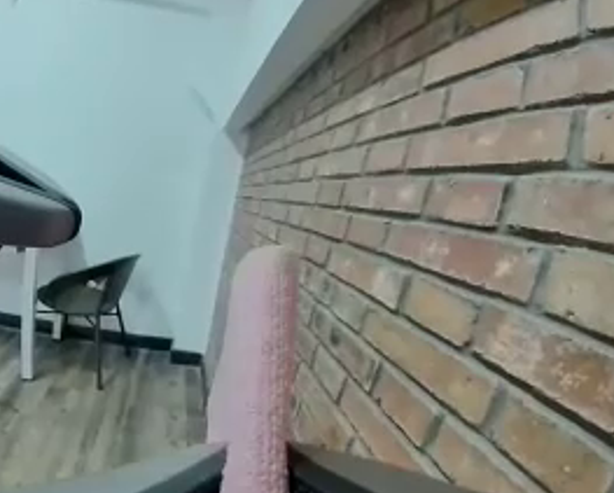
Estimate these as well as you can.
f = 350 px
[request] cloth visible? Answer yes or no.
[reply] yes
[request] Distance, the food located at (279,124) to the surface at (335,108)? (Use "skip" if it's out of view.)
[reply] skip
